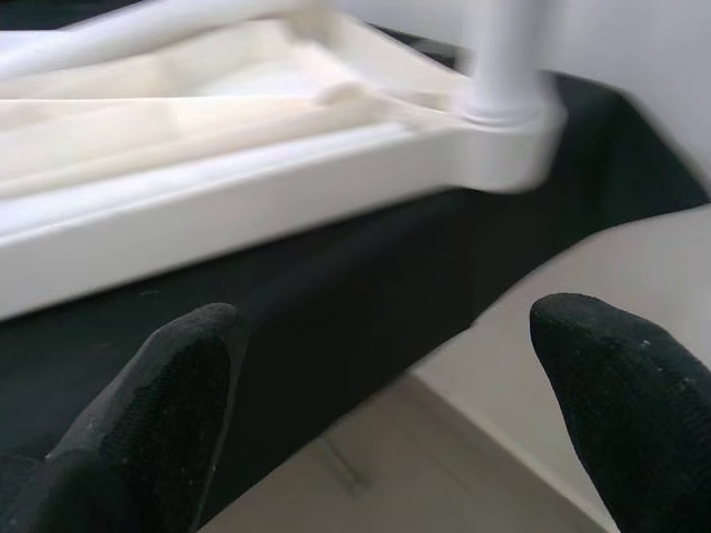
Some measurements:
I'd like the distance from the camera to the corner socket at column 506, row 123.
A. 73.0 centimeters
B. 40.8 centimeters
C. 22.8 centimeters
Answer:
C
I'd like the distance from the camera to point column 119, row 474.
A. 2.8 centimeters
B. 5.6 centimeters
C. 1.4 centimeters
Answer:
B
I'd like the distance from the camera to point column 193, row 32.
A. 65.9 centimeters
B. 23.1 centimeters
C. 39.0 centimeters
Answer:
C
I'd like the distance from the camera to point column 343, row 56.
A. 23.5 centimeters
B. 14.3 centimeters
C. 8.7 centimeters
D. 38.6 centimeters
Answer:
D
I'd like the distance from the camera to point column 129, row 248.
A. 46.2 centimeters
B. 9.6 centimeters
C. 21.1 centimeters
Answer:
C
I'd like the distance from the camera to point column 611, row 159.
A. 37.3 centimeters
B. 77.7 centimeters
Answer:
A
